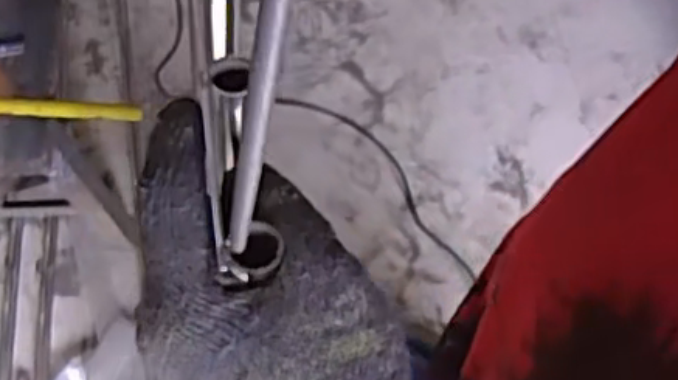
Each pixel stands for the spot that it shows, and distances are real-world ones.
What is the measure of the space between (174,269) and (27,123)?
31.67 inches

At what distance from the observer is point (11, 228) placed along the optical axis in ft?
4.534

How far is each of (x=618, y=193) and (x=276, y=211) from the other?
0.387ft

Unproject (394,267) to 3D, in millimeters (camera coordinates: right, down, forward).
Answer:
(82, 117, 1401)

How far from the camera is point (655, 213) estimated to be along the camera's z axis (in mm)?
297

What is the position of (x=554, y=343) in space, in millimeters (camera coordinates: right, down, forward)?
(77, 55, 339)

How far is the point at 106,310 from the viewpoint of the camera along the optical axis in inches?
52.25

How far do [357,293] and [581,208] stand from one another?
0.097 meters

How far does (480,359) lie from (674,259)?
0.141 m

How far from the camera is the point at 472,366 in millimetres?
417

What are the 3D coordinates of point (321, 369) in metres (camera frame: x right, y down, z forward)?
(-0.006, 0.058, 0.296)

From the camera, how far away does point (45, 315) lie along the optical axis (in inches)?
52.11

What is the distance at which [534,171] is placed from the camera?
1493mm

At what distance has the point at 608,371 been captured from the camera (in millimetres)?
308

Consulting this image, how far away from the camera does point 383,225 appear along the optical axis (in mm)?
1431

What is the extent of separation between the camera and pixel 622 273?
309 millimetres
